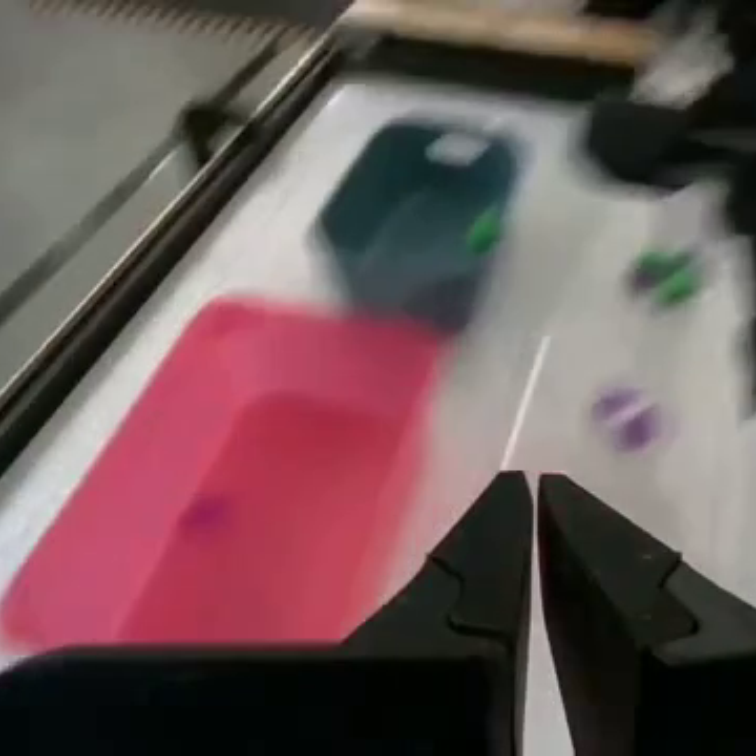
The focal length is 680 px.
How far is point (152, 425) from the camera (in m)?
0.312
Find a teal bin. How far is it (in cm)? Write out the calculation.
Location: (416, 206)
Endpoints: (333, 197), (500, 239)
Apparent size = sqrt((500 - 333)^2 + (239 - 197)^2) = 172 px
Actual size ≈ 11.2 cm
Distance = focal length * actual size / apparent size = 680 * 11.2 / 172 = 44.3 cm
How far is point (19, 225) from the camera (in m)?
1.817
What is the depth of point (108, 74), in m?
2.326
